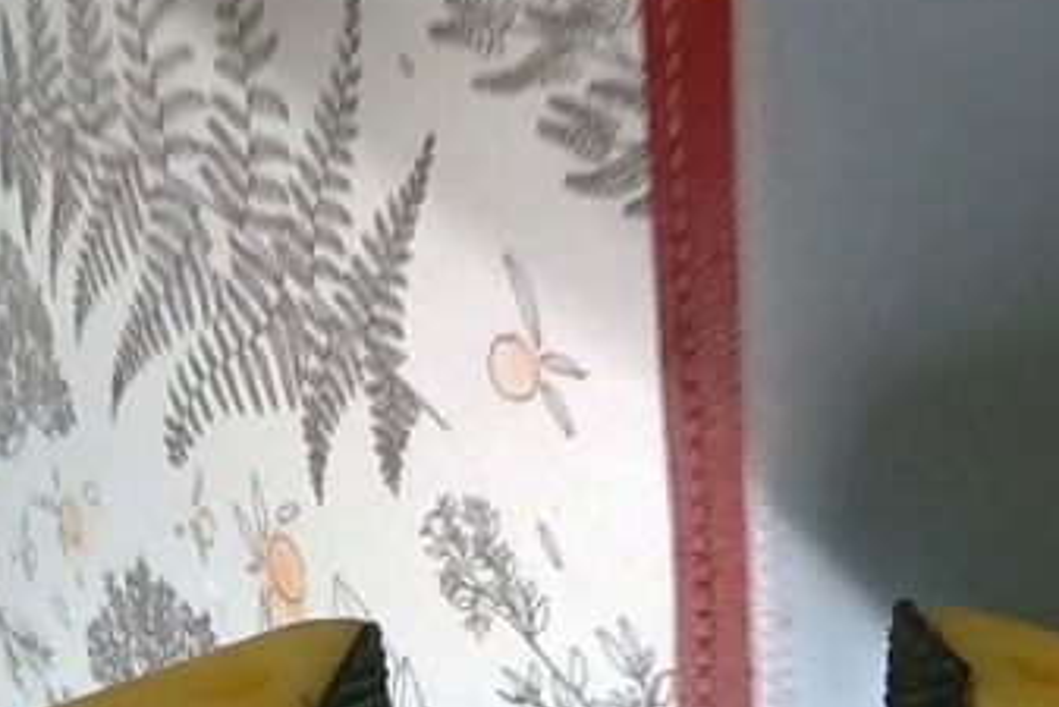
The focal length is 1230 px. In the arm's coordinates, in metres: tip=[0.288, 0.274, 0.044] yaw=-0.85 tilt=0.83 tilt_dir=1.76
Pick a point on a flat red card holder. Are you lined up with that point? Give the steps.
Flat red card holder: pixel (696, 394)
Spot straight below the gripper: (823, 581)
Offset right in the picture ≈ -0.017 m
Offset up in the picture ≈ 0.015 m
Picture right, in the arm's axes = (cos(yaw), sin(yaw)) = (cos(-0.85), sin(-0.85)) = (0.660, -0.751)
Picture up, in the arm's axes = (-sin(yaw), cos(yaw)) = (0.751, 0.660)
Move = offset right × picture right + offset up × picture up = -0.017 × (0.660, -0.751) + 0.015 × (0.751, 0.660) = (0.000, 0.023) m
Target = tip + move = (0.288, 0.274) + (0.000, 0.023) = (0.288, 0.297) m
Distance to move = √(0.000² + 0.023²) = 0.023 m
Lined up (within 0.02 m)? 0.023 ≥ 0.02, so no
